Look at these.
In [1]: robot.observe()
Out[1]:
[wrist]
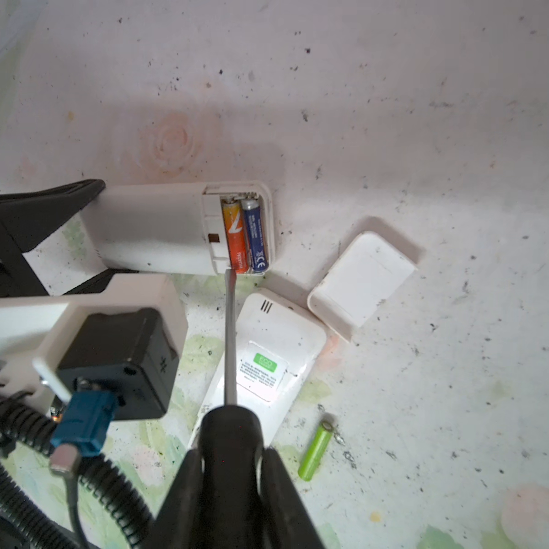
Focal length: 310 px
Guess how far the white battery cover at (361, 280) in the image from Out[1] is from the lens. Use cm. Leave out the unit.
18.2
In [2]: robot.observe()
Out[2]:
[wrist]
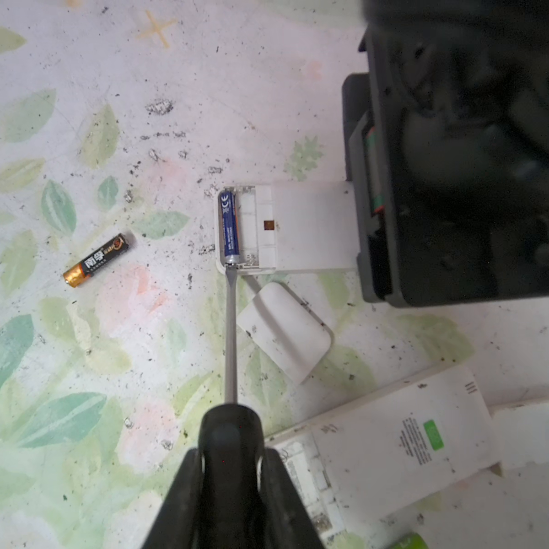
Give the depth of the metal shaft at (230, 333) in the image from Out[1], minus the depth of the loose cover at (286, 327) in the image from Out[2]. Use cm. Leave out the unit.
-5.2
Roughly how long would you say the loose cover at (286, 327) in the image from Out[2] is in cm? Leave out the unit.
5.4
